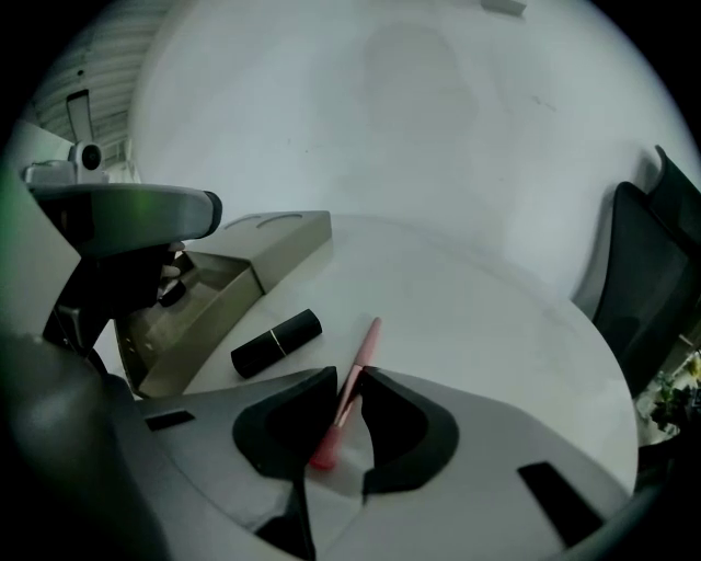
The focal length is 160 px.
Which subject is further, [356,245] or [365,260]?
[356,245]

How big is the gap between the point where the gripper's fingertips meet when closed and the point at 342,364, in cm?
2.1

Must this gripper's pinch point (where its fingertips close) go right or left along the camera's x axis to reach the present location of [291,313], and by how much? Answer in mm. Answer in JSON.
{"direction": "left", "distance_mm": 56}

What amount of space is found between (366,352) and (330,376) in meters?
0.042

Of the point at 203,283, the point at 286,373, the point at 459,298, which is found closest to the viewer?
the point at 286,373

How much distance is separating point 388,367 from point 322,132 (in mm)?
485

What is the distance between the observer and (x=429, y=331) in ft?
0.466

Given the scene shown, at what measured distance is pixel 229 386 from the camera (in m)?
0.103

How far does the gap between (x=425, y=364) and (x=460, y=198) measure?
0.352 metres

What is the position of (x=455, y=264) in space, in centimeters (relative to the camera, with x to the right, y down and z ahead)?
(15.6, -2.6, 22.6)

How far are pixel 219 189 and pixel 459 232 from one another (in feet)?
3.016

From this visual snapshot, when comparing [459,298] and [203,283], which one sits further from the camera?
[203,283]

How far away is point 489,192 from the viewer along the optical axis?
10.34 inches

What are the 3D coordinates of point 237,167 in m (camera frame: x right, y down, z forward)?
(-0.424, -0.424, 0.461)

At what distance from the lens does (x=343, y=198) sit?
1.332 ft

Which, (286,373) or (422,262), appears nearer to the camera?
(286,373)

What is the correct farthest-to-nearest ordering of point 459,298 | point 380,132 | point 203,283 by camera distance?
1. point 380,132
2. point 203,283
3. point 459,298

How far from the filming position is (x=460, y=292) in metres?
0.179

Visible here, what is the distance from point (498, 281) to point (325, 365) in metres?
0.251

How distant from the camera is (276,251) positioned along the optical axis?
0.633ft

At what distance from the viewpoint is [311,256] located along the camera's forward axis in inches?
10.02

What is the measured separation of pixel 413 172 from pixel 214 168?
2.604ft

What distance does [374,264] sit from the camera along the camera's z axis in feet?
0.754

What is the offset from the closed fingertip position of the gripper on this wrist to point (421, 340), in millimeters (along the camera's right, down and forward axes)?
(68, -1, 29)

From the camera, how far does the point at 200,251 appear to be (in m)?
0.204

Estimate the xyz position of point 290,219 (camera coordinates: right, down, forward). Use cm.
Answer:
(-10.7, -10.8, 26.7)

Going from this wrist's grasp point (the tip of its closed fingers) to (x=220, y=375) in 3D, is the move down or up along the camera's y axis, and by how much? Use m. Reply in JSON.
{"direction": "down", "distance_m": 0.029}
